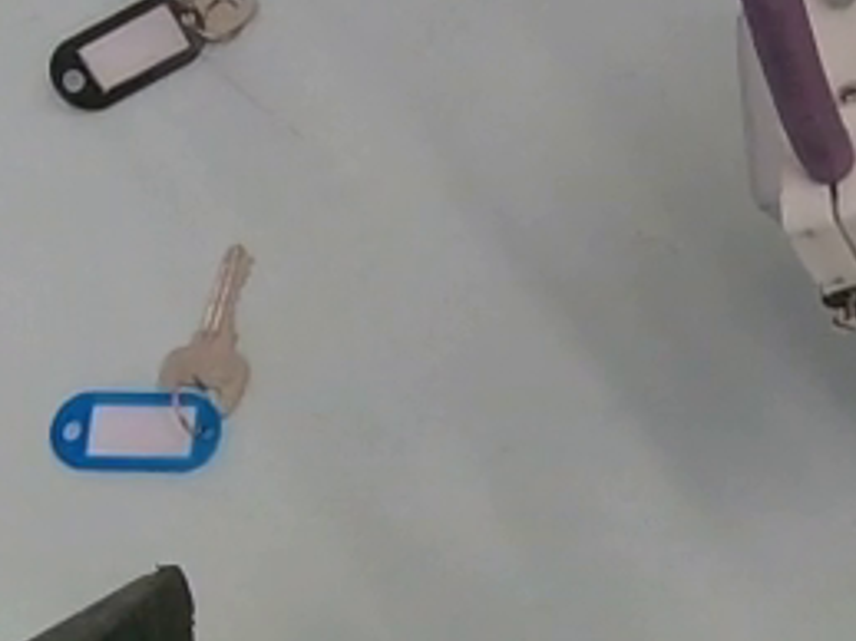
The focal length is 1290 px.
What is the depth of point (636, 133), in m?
0.37
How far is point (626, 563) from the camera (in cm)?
32.9
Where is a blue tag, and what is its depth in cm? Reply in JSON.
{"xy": [107, 431], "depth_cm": 35.1}
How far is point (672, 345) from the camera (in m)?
0.35
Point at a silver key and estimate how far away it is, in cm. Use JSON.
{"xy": [203, 365], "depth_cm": 35.6}
